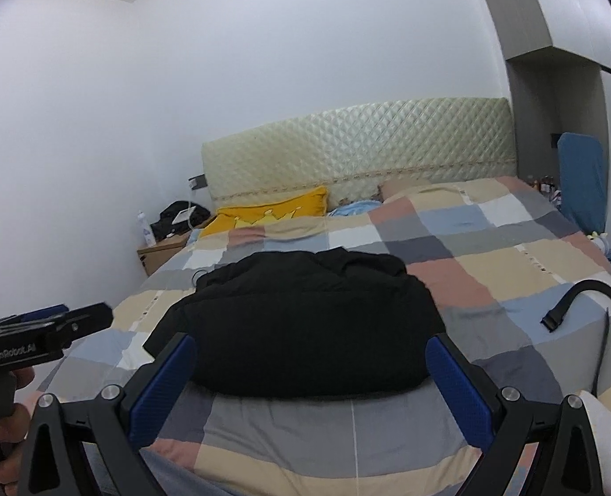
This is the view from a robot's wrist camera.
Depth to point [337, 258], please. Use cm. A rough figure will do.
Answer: 55
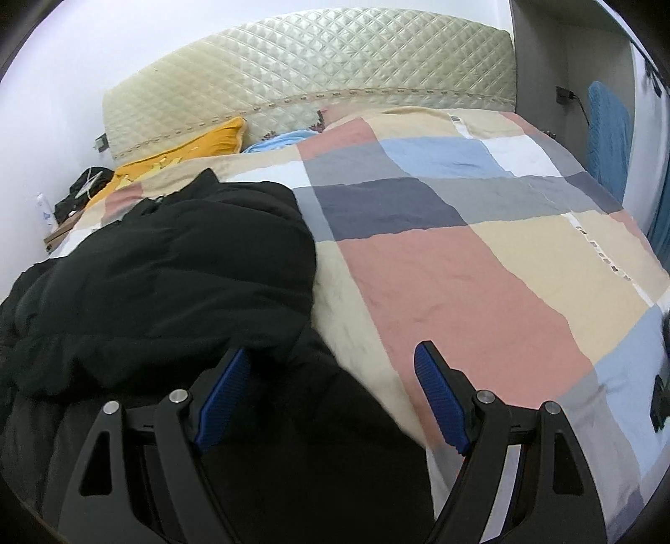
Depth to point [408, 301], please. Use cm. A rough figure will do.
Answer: 22
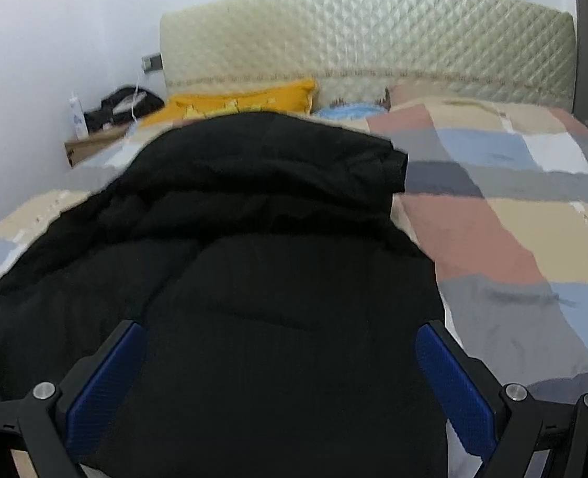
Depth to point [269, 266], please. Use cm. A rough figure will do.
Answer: 35
